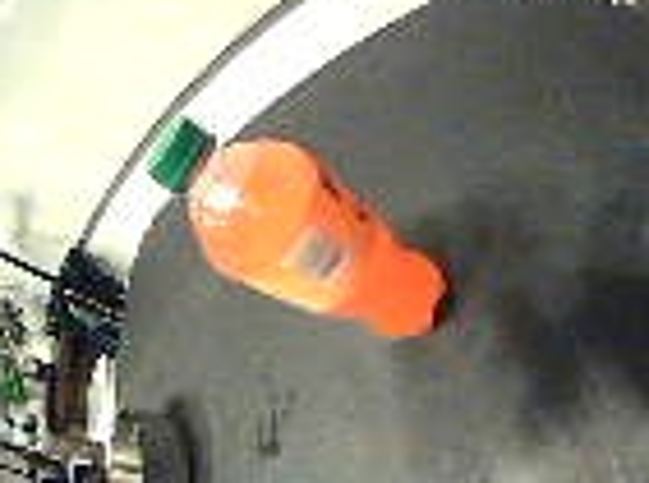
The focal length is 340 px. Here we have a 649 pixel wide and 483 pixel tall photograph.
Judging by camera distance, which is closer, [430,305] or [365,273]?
[365,273]

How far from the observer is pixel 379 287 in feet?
0.70

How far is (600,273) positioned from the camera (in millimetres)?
191

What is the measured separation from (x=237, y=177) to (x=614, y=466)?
0.873ft

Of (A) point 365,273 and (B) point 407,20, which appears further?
(B) point 407,20

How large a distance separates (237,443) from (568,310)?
0.39 m

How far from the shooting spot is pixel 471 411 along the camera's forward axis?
0.726 feet

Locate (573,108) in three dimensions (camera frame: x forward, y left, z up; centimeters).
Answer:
(26.8, -23.1, 13.9)

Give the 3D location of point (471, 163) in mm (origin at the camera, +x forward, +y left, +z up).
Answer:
(324, -142, 81)

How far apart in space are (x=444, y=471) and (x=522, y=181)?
0.25m

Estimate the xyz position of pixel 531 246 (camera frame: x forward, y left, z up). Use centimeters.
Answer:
(24.1, -16.1, -0.3)

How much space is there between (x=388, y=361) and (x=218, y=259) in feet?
0.59

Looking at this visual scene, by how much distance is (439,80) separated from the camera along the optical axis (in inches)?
16.86

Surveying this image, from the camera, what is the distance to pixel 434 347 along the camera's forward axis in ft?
0.87

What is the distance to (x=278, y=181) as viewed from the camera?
0.16 meters

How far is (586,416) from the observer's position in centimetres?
16.2

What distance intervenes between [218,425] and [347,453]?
0.22m

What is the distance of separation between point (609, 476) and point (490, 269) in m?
0.18

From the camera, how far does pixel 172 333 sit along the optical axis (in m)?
0.62

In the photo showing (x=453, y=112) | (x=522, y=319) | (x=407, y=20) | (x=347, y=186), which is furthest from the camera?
(x=407, y=20)

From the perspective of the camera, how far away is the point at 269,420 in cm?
36.7

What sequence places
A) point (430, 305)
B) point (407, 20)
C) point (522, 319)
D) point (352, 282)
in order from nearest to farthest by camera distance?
point (352, 282)
point (522, 319)
point (430, 305)
point (407, 20)

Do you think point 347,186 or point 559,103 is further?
point 347,186
